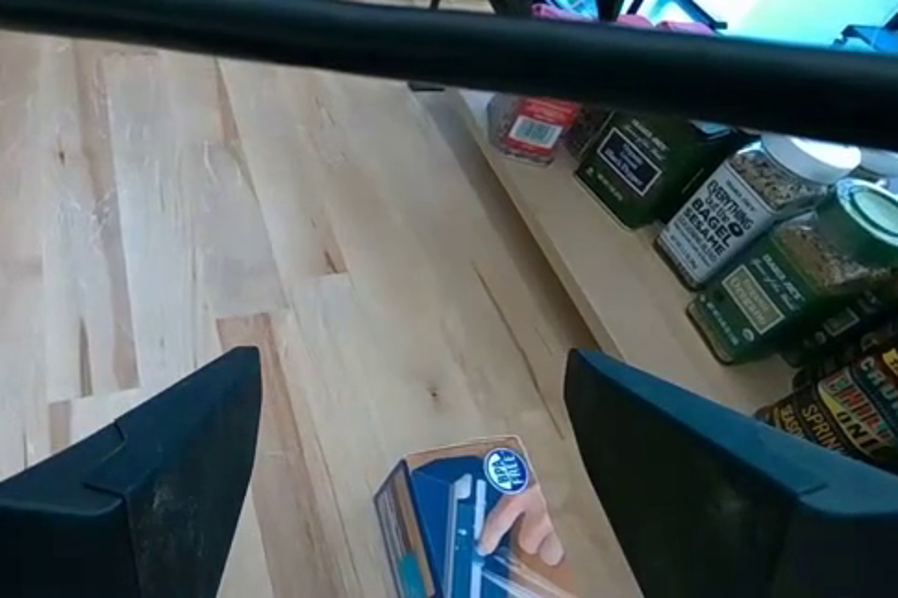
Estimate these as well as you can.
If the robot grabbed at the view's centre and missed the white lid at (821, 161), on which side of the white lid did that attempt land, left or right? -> Left
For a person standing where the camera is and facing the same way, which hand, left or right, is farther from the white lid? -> Left
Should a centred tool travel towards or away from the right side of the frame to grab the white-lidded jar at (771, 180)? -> Towards
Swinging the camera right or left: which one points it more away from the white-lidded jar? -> Left
